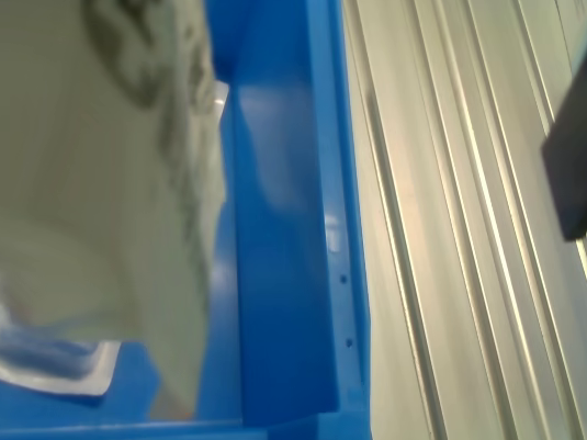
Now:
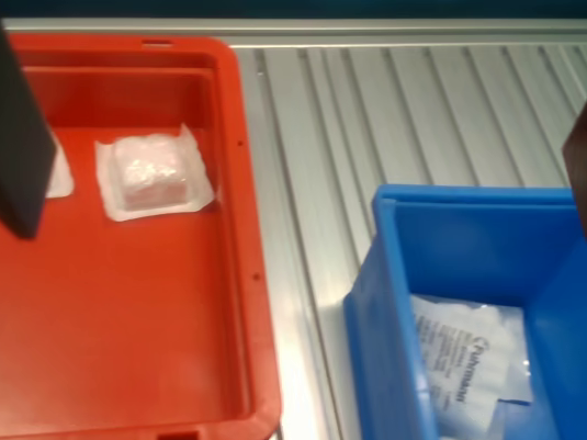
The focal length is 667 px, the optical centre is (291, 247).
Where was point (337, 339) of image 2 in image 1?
out of view
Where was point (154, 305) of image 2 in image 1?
out of view
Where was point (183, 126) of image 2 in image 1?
out of view
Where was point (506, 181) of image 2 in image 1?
out of view
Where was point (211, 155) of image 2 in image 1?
out of view
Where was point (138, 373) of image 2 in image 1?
out of view
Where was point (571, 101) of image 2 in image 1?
out of view
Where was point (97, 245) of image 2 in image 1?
out of view
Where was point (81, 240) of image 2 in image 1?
out of view
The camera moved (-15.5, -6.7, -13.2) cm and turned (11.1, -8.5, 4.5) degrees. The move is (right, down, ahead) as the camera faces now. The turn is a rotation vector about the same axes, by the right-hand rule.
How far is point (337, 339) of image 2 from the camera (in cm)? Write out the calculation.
Match in image 1: out of view, so can't triangulate
Depth ≈ 47.2 cm
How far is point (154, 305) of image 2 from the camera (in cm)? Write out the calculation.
Match in image 1: out of view, so can't triangulate
Depth ≈ 46.2 cm
